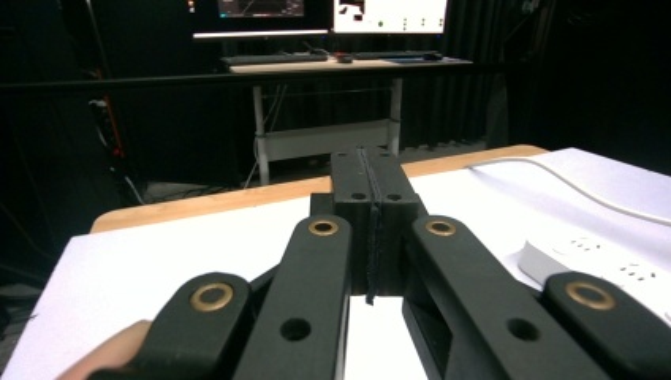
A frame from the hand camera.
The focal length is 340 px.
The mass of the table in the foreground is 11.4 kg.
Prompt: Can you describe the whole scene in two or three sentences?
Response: A black jointed gripper with brass-coloured rings at its joints is held over a white surface with a wooden edge. A white power strip and a white cable are on the right, and part of a hand or finger shows at the lower left. Behind, a desk with two lit screens stands in a dark room.

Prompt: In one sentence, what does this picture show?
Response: A closed black gripper reaches over a white-topped table, with a power strip to the right and a desk with lit screens in the background.

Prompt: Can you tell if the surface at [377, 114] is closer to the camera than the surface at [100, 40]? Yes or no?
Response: No

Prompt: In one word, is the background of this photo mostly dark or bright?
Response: Dark

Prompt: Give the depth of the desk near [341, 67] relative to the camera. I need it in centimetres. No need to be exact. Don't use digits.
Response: One hundred thirty-seven centimetres

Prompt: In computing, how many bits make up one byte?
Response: Eight bits

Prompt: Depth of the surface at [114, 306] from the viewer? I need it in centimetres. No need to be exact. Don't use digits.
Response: Twenty-nine centimetres

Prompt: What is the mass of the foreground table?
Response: 11.4 kg

